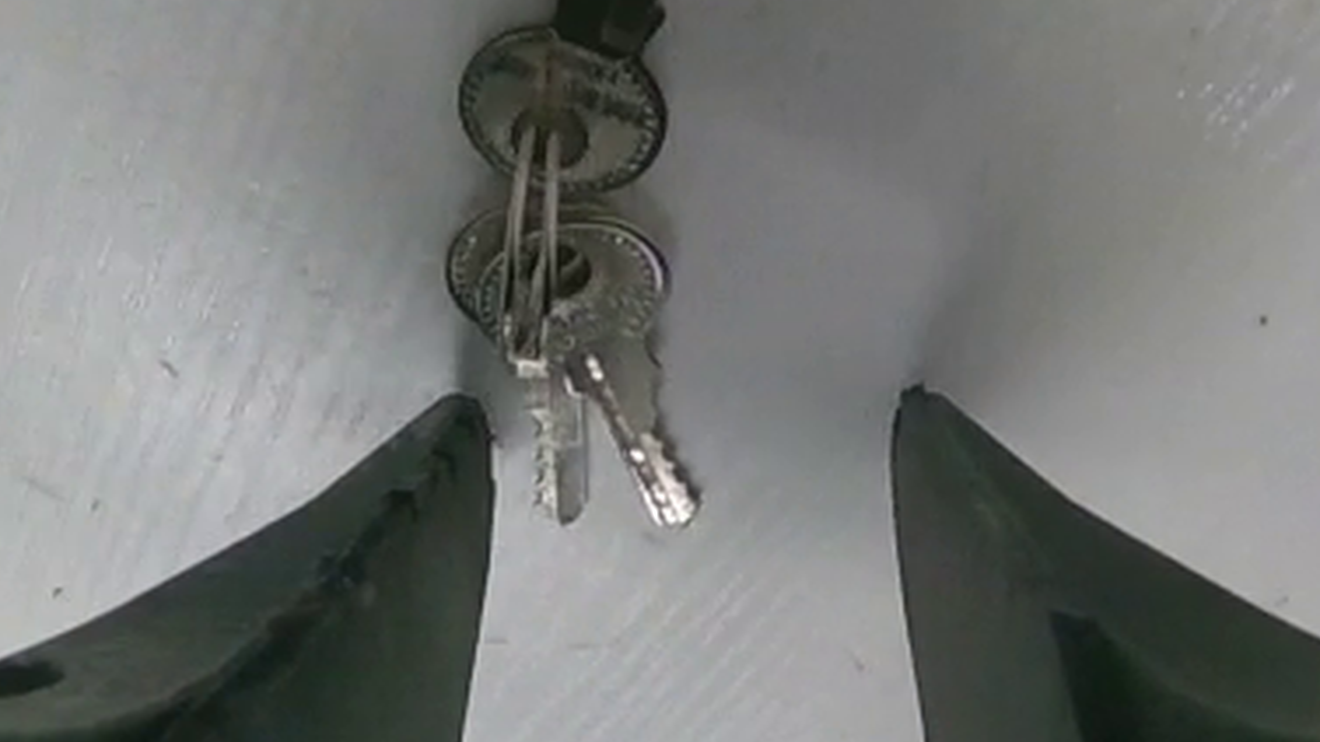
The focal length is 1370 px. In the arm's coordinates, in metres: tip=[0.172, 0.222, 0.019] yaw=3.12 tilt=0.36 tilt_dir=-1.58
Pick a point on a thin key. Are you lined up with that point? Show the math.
Thin key: at (610, 8)
Where the gripper would land: (692, 416)
Offset right in the image ≈ -0.008 m
Offset up in the image ≈ 0.048 m
Image right, in the arm's axes = (cos(yaw), sin(yaw)) = (cos(3.12), sin(3.12)) = (-1.000, 0.022)
Image up, in the arm's axes = (-sin(yaw), cos(yaw)) = (-0.022, -1.000)
Move = offset right · image right + offset up · image up = -0.008 · (-1.000, 0.022) + 0.048 · (-0.022, -1.000) = (0.007, -0.048) m
New position = tip + move = (0.172, 0.222) + (0.007, -0.048) = (0.179, 0.174) m
Distance to move = √(0.007² + (-0.048)²) = 0.049 m
Lined up (within 0.02 m)? 0.049 ≥ 0.02, so no
